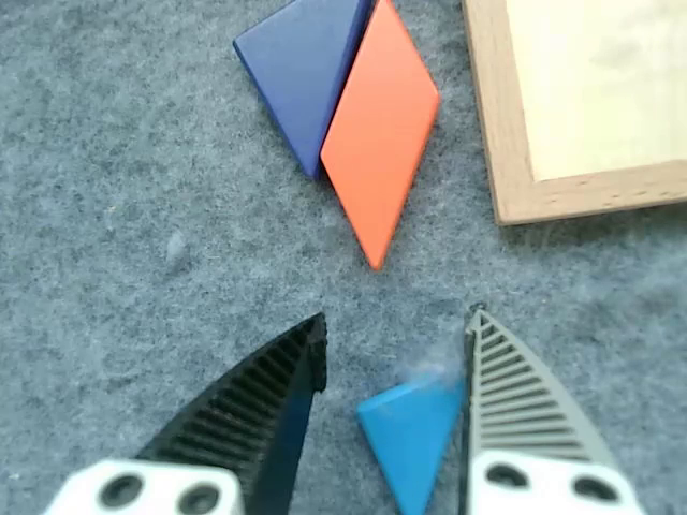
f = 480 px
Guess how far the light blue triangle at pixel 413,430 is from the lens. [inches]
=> 5 inches.
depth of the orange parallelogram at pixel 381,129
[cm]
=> 12 centimetres.
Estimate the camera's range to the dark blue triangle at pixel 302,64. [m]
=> 0.13 metres.
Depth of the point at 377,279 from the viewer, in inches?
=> 5 inches.
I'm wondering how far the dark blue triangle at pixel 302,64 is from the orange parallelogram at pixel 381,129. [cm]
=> 3 centimetres.
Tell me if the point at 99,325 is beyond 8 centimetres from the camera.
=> Yes.
